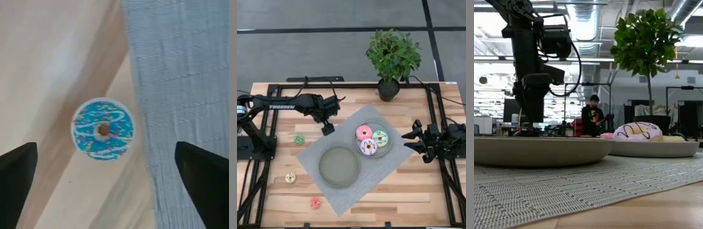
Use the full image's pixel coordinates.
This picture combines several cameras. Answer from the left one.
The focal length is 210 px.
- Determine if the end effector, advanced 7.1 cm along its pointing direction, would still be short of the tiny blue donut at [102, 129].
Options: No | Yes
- No
